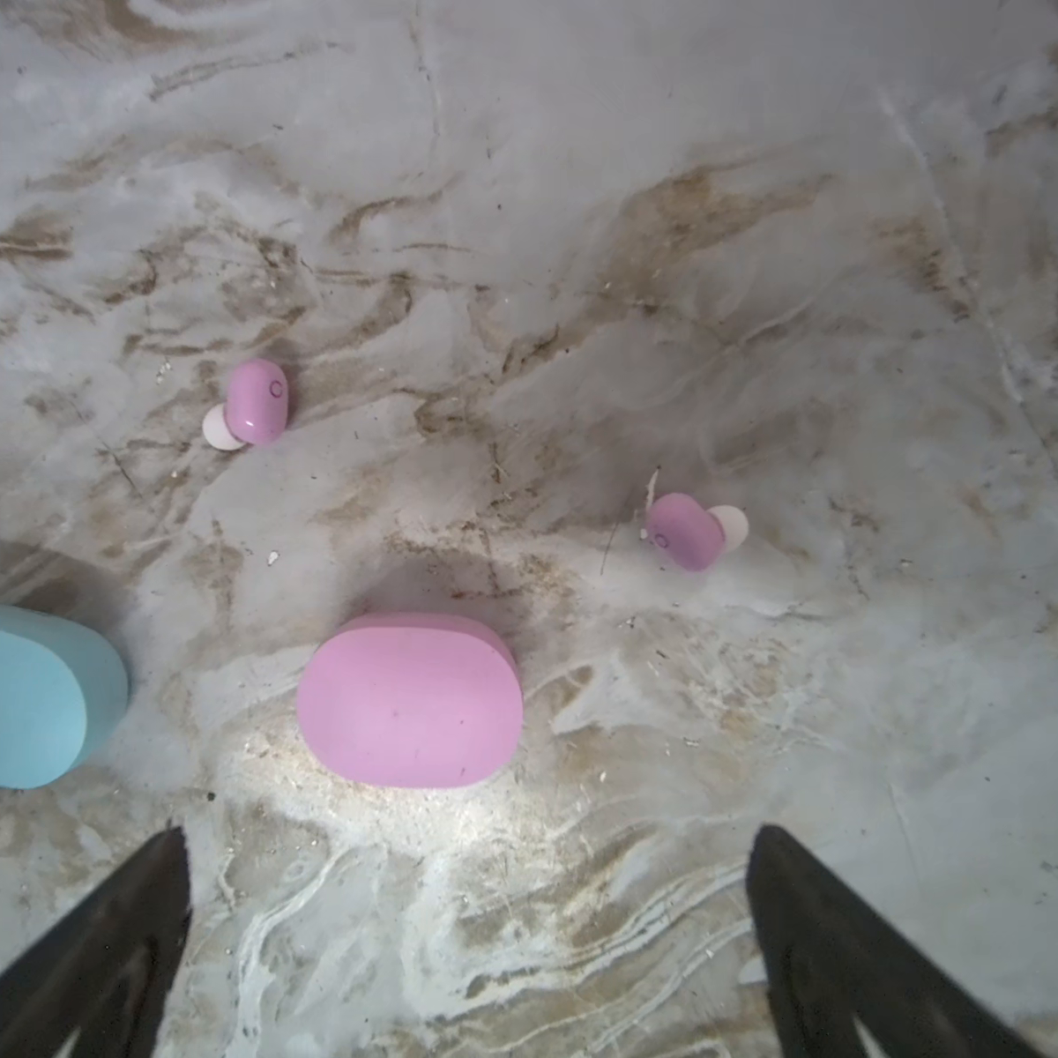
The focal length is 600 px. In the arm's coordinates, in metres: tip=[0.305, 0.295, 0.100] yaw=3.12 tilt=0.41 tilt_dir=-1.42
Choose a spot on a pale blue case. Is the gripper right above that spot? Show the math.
Pale blue case: at (3, 685)
Where the gripper would land: (479, 719)
Gap right in the picture ≈ -0.125 m
Gap up in the picture ≈ 0.007 m
Picture right, in the arm's axes = (cos(yaw), sin(yaw)) = (cos(3.12), sin(3.12)) = (-1.000, 0.022)
Picture up, in the arm's axes = (-sin(yaw), cos(yaw)) = (-0.022, -1.000)
Move = gap right × picture right + gap up × picture up = -0.125 × (-1.000, 0.022) + 0.007 × (-0.022, -1.000) = (0.125, -0.010) m
New position = tip + move = (0.305, 0.295) + (0.125, -0.010) = (0.430, 0.285) m
Distance to move = √(0.125² + (-0.010)²) = 0.125 m
Lined up (within 0.02 m)? 0.125 ≥ 0.02, so no
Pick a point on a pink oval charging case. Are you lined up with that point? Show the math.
Pink oval charging case: at (408, 703)
Where the gripper would land: (479, 719)
Gap right in the picture ≈ -0.018 m
Gap up in the picture ≈ 0.005 m
Picture right, in the arm's axes = (cos(yaw), sin(yaw)) = (cos(3.12), sin(3.12)) = (-1.000, 0.022)
Picture up, in the arm's axes = (-sin(yaw), cos(yaw)) = (-0.022, -1.000)
Move = gap right × picture right + gap up × picture up = -0.018 × (-1.000, 0.022) + 0.005 × (-0.022, -1.000) = (0.018, -0.005) m
New position = tip + move = (0.305, 0.295) + (0.018, -0.005) = (0.323, 0.290) m
Distance to move = √(0.018² + (-0.005)²) = 0.019 m
Lined up (within 0.02 m)? 0.019 < 0.02, so yes
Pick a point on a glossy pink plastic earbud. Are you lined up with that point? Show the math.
Glossy pink plastic earbud: at (249, 420)
Where the gripper would land: (479, 719)
Gap right in the picture ≈ -0.062 m
Gap up in the picture ≈ 0.073 m
Picture right, in the arm's axes = (cos(yaw), sin(yaw)) = (cos(3.12), sin(3.12)) = (-1.000, 0.022)
Picture up, in the arm's axes = (-sin(yaw), cos(yaw)) = (-0.022, -1.000)
Move = gap right × picture right + gap up × picture up = -0.062 × (-1.000, 0.022) + 0.073 × (-0.022, -1.000) = (0.060, -0.074) m
New position = tip + move = (0.305, 0.295) + (0.060, -0.074) = (0.365, 0.221) m
Distance to move = √(0.060² + (-0.074)²) = 0.095 m
Lined up (within 0.02 m)? 0.095 ≥ 0.02, so no
